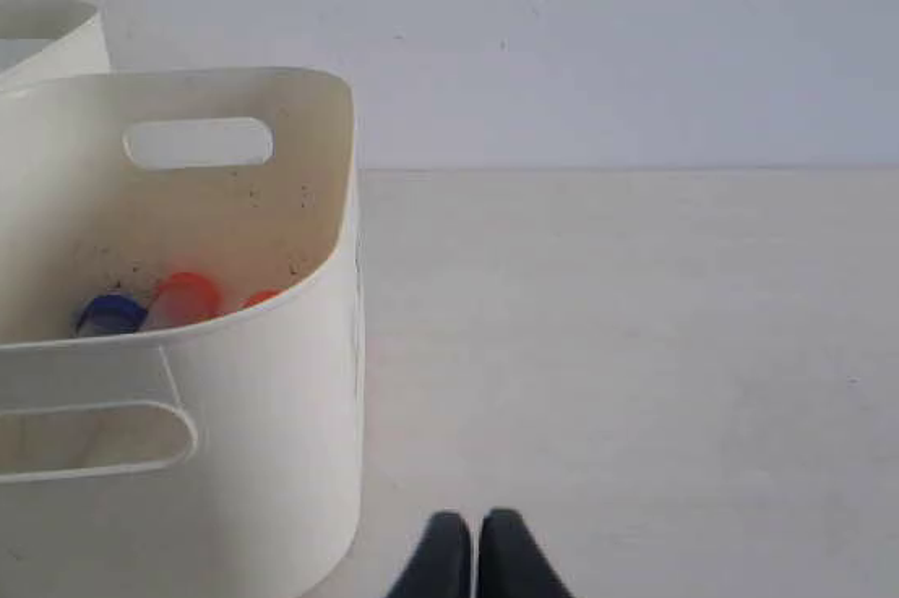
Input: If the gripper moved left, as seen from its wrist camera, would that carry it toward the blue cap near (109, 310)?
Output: yes
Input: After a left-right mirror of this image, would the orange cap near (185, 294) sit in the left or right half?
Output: right
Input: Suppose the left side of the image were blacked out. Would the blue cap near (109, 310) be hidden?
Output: yes
